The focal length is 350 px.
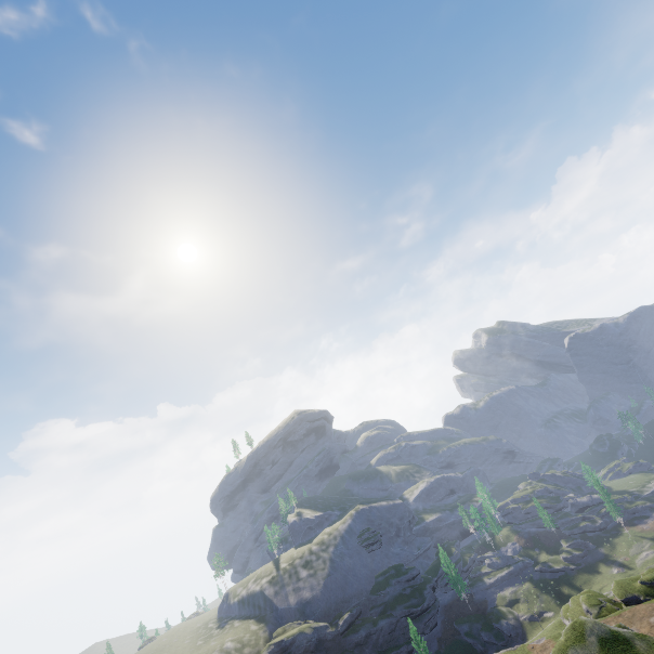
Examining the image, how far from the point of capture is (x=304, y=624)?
258 feet

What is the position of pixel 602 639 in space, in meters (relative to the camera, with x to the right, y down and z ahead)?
(23.16, 26.27, 28.12)

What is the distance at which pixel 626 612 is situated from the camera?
39871 millimetres

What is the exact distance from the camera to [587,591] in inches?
1815

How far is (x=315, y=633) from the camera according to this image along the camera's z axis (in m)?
75.8

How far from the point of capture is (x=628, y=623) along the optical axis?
125ft

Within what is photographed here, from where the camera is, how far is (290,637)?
7462 cm

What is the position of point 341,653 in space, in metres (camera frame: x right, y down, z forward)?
(3.46, 73.34, 76.12)

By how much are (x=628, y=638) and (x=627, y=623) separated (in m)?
16.5

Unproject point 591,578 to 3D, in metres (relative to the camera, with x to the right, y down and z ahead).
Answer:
(61.17, 58.25, 77.61)

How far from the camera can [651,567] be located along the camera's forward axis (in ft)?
144

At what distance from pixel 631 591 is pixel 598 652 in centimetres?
2254

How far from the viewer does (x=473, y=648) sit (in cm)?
7774

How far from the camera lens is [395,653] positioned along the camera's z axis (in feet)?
250
